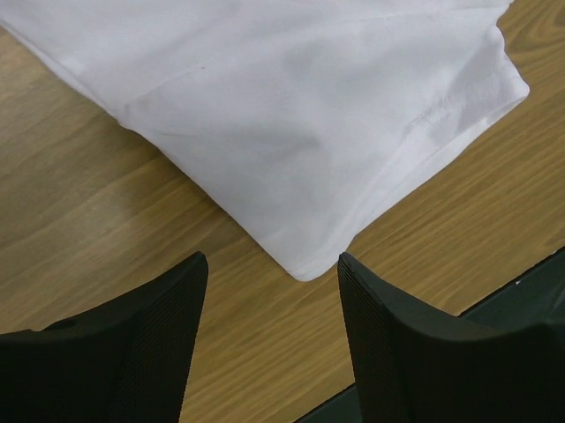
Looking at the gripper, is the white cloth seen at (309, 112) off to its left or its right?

Easy: right.

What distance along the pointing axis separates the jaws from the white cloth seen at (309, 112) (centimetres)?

Estimated 5.5 centimetres.

